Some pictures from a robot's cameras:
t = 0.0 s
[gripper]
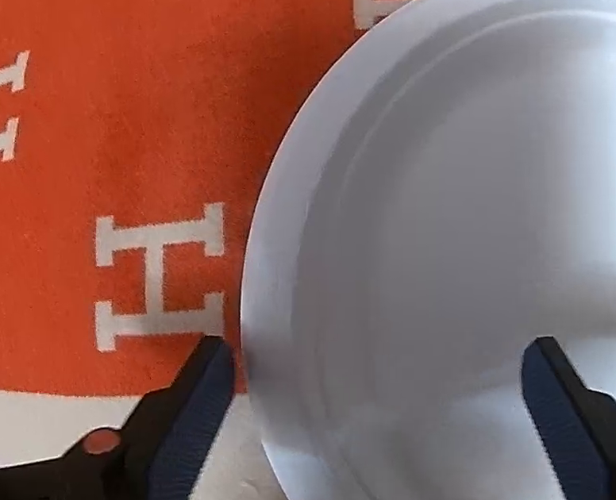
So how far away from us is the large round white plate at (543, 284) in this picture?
Around 134 mm.

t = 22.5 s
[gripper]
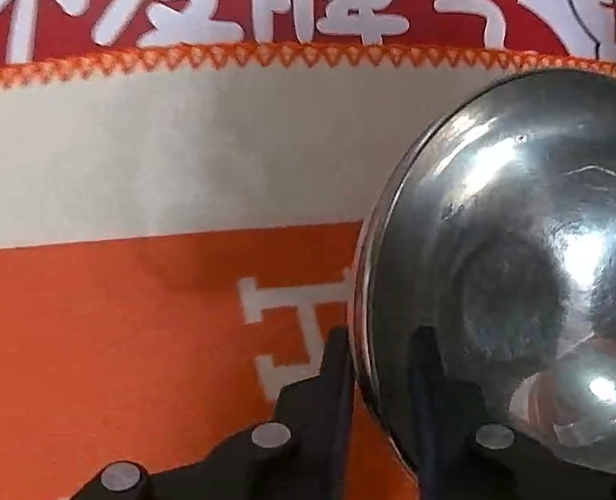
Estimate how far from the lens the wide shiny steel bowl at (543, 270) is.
Around 139 mm.

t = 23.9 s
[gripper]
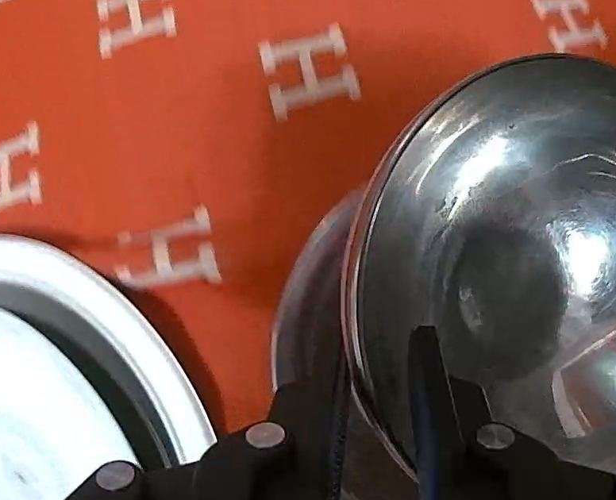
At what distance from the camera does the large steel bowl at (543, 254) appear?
Around 143 mm.

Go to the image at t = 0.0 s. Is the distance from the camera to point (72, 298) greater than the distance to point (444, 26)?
Yes.

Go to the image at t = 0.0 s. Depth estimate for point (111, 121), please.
Around 154 mm.

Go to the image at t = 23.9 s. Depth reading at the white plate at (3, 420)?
Around 187 mm.

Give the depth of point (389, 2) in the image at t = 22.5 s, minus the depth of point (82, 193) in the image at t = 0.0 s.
51 mm.

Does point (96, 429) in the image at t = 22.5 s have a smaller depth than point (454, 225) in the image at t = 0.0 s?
No.

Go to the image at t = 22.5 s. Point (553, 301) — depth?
Around 140 mm.

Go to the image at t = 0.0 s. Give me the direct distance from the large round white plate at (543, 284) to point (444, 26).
Around 83 mm.

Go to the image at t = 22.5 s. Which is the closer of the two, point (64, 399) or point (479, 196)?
Point (479, 196).

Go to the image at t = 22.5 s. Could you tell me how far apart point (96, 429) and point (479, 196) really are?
Around 154 mm.

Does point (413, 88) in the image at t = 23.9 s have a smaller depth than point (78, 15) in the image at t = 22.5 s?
No.

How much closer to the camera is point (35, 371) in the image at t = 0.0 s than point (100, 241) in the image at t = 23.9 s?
69 mm.

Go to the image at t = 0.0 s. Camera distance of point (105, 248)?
Around 151 mm.

